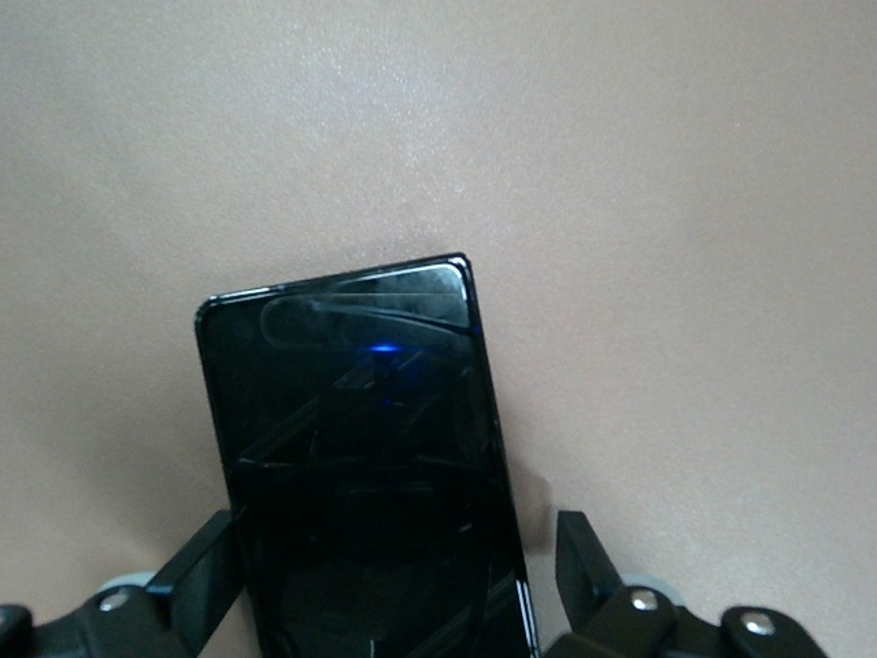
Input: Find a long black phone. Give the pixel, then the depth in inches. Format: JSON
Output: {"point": [365, 453], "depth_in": 5}
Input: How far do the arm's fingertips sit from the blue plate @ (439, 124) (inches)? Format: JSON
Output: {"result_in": null}
